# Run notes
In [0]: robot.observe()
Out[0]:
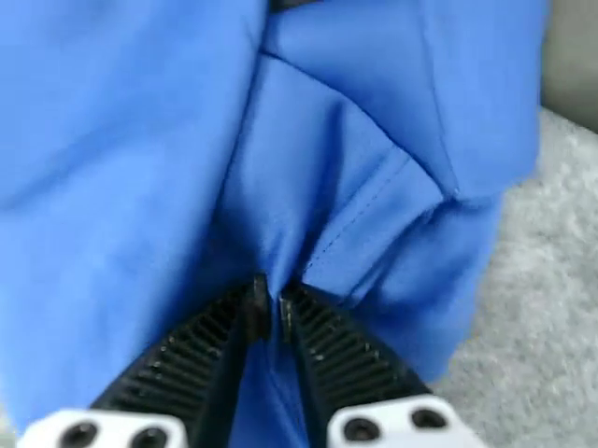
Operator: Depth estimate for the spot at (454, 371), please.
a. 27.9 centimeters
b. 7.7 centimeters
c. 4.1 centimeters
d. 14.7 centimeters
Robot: d.
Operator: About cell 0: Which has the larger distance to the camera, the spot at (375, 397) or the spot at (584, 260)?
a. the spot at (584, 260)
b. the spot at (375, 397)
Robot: a.
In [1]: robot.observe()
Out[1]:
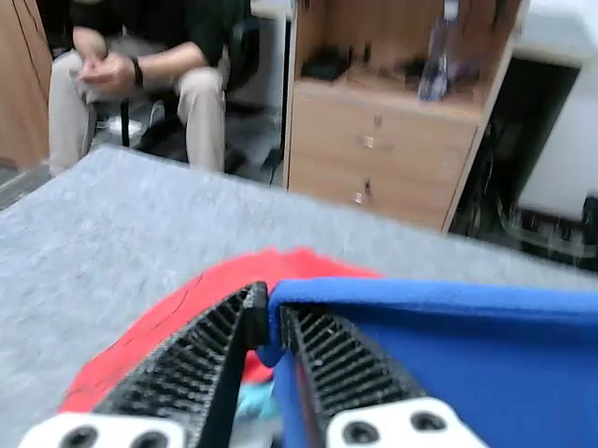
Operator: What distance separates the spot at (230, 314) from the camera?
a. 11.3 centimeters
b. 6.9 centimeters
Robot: a.
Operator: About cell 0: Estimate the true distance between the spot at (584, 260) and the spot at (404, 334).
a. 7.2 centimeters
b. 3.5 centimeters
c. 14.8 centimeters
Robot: a.
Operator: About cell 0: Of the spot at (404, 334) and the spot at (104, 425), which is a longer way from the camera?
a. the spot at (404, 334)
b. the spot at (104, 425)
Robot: a.
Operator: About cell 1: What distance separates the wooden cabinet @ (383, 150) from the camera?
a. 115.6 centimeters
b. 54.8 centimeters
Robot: a.
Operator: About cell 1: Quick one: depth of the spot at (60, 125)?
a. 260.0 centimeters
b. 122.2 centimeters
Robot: b.
